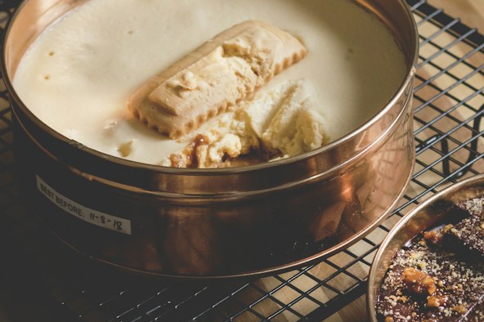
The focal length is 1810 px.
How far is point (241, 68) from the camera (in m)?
0.786
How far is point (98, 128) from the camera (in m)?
0.776
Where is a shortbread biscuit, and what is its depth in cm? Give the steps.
Position in the image: (213, 77)
Opposite edges: (137, 118), (293, 35)
Apparent size = sqrt((293 - 137)^2 + (118 - 35)^2) = 177 px
Actual size ≈ 7.6 cm
Distance = focal length * actual size / apparent size = 1810 * 7.6 / 177 = 77.7 cm
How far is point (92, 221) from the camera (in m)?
0.749
